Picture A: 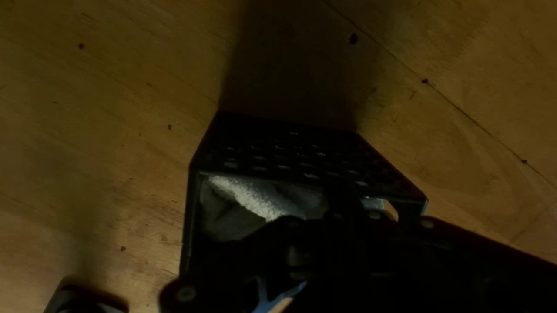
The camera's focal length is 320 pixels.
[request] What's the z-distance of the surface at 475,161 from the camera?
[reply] 32.6 cm
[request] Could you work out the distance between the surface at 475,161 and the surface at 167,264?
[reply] 34.0 cm
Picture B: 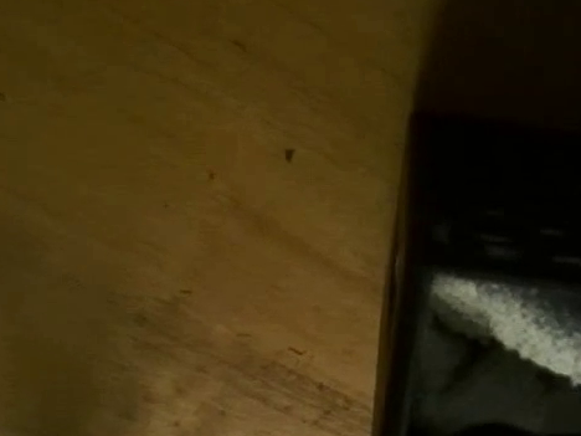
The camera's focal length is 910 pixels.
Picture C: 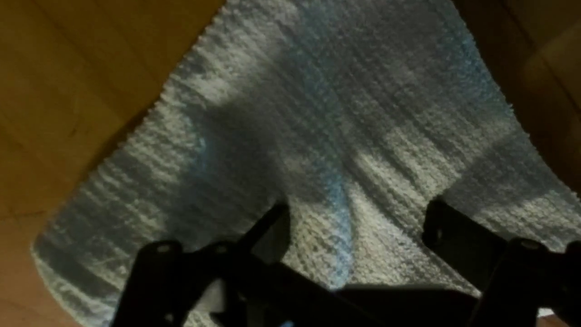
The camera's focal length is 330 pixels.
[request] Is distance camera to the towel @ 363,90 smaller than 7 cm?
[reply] no
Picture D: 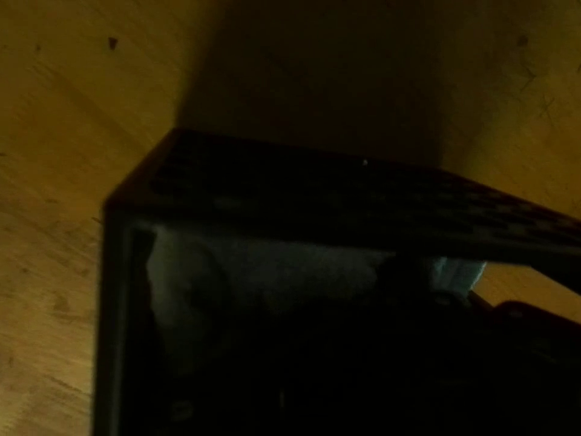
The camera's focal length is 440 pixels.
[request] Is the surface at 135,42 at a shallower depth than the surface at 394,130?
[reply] yes
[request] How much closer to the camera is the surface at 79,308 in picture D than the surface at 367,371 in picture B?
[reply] 13.3 cm
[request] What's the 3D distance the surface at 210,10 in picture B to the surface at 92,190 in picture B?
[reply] 7.7 cm
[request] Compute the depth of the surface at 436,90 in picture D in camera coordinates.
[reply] 21.4 cm
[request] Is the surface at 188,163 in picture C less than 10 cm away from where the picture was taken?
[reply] no
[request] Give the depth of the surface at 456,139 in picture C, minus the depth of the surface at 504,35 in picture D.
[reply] -6.5 cm
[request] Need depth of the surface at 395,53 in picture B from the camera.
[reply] 30.6 cm
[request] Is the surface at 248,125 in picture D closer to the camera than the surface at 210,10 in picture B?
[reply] yes
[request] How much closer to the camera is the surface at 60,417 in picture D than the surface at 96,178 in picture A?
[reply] 7.2 cm
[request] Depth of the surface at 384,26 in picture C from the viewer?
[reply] 13.7 cm
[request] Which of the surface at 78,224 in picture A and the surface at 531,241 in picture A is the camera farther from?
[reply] the surface at 531,241 in picture A
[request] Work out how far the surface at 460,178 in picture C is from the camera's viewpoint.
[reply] 15.0 cm
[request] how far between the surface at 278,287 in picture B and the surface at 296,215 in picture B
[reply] 2.9 cm
